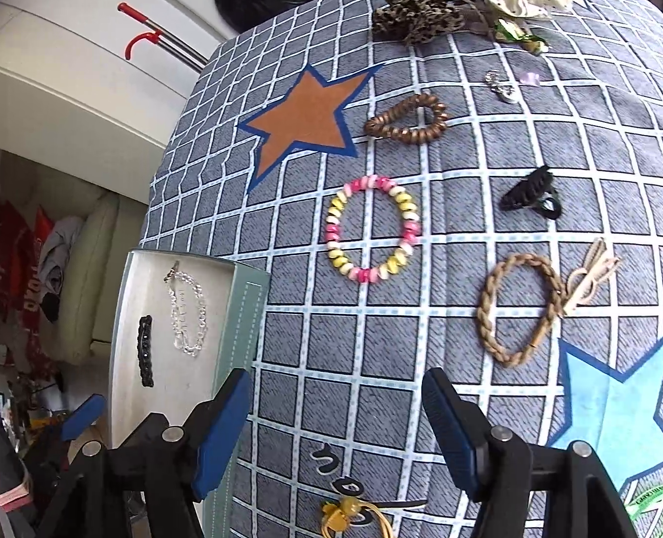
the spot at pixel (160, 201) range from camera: 34.5 centimetres.
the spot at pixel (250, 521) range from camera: 18.5 centimetres.
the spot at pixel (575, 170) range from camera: 13.7 centimetres.
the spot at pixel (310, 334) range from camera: 19.9 centimetres.
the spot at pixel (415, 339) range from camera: 16.4 centimetres.
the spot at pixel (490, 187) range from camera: 16.3 centimetres.
